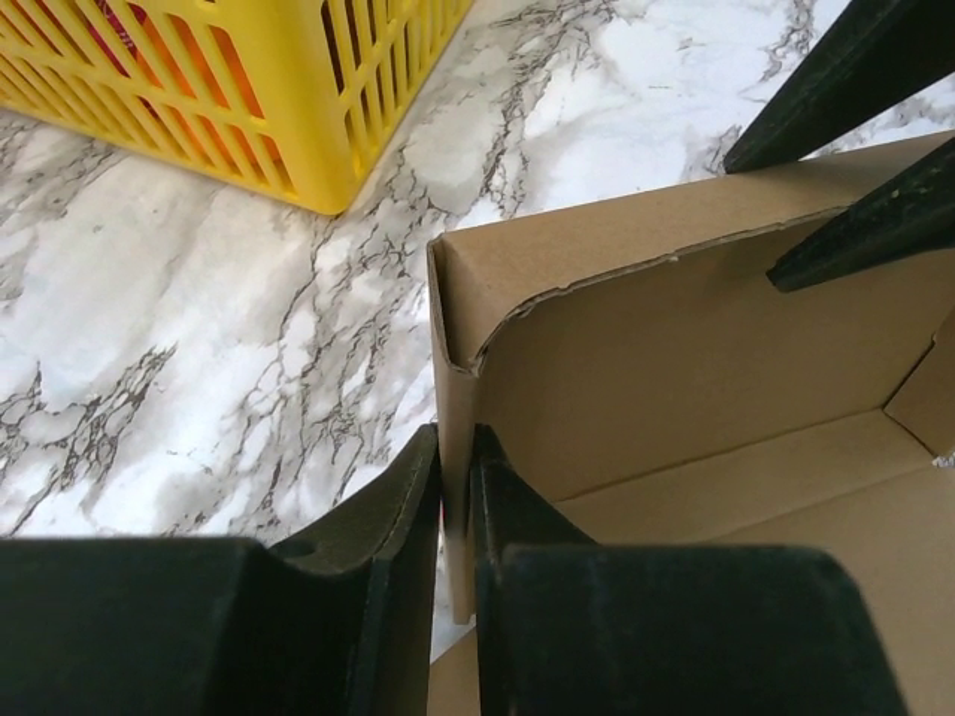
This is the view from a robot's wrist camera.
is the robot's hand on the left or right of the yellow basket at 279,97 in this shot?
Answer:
right
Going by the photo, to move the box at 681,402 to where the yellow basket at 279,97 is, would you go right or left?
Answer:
left
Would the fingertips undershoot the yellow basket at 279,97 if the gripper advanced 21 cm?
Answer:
no
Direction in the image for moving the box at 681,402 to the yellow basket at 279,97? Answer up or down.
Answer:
up
